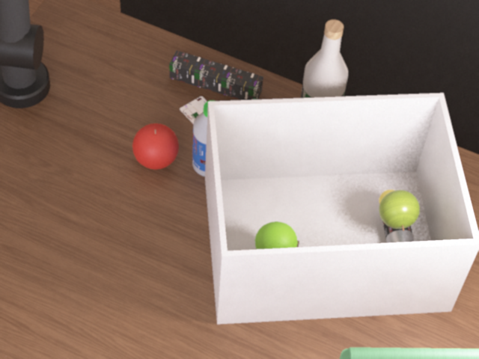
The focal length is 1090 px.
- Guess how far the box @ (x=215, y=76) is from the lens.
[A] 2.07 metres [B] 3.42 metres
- [A] 2.07 metres
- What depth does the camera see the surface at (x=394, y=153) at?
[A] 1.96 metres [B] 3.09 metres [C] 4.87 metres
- [A] 1.96 metres
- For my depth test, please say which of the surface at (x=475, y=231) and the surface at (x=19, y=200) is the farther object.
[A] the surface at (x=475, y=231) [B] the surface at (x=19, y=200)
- [B] the surface at (x=19, y=200)
